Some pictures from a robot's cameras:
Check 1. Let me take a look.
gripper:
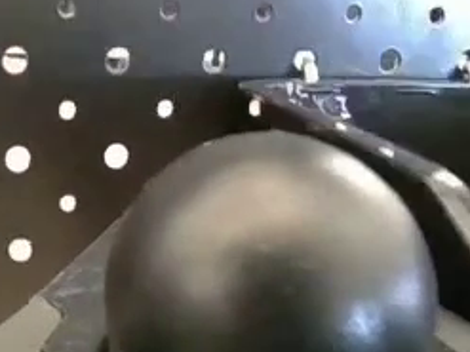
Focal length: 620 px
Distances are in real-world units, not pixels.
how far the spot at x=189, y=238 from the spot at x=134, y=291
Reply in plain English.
Roughly 0.3 inches.
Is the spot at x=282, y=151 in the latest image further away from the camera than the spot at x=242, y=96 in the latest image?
no
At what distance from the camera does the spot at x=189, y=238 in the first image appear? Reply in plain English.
2.5 inches, roughly.
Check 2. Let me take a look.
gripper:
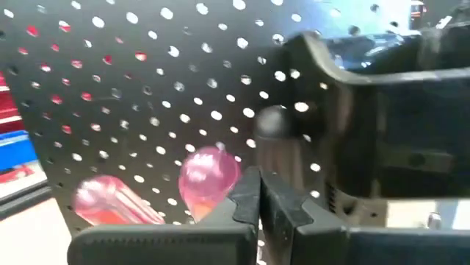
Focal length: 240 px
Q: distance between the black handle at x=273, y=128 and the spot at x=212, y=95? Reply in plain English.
Around 2.7 inches, point to point.
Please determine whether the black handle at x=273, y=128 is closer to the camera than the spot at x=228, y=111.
yes
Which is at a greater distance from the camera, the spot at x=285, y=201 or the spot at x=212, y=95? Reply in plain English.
The spot at x=212, y=95, by depth.
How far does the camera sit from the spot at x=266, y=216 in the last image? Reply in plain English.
3.4 inches or so.
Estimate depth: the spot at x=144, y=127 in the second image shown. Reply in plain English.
7.5 inches or so.
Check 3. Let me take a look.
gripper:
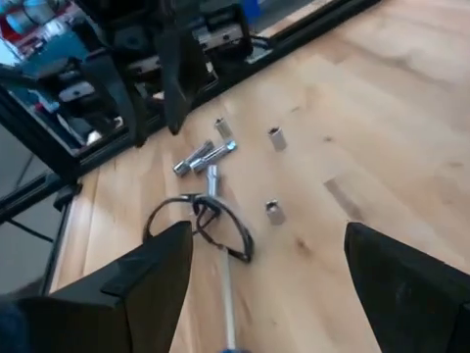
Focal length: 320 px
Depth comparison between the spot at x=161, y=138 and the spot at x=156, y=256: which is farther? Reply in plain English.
The spot at x=161, y=138 is the farther one.
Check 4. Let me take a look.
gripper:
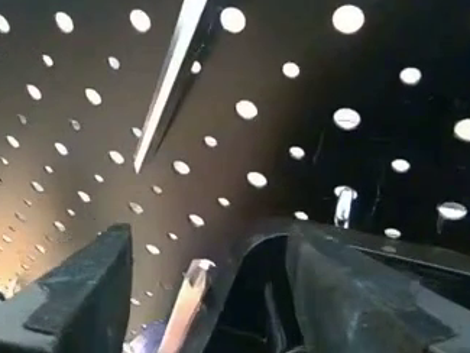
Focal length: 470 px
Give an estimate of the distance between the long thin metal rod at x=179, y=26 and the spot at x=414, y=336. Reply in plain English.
They're about 2.7 inches apart.
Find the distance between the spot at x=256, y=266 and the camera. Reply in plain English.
Maybe 5.1 inches.
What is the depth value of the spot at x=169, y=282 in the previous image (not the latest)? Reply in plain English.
3.1 inches, roughly.
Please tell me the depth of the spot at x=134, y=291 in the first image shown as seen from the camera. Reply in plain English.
Depth: 2.5 inches.
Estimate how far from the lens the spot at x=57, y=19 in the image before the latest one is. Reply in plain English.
77.3 inches, roughly.
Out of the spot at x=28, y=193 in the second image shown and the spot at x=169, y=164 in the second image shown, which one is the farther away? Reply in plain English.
The more distant is the spot at x=28, y=193 in the second image shown.
